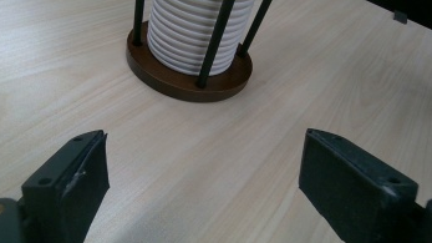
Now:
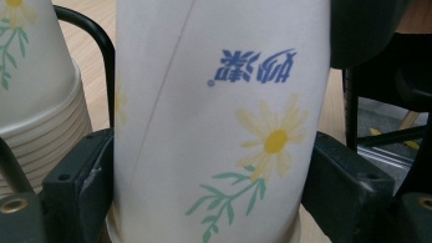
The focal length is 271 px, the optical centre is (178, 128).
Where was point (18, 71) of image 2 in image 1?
out of view
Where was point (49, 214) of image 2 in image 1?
on the gripper
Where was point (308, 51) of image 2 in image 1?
out of view
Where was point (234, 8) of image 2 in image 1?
out of view
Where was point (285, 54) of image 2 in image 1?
out of view
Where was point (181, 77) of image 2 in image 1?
out of view
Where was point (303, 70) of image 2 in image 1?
out of view
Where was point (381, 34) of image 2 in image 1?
moved
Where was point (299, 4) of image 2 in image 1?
out of view
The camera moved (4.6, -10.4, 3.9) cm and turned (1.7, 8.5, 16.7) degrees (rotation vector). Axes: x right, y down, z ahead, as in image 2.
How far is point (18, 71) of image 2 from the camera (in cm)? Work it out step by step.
Same point in image 1: out of view, so can't triangulate
Depth by eye ≈ 9.2 cm
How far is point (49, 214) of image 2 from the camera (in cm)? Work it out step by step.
Same point in image 1: it moves with the camera, so can't triangulate
Depth by eye ≈ 6.2 cm
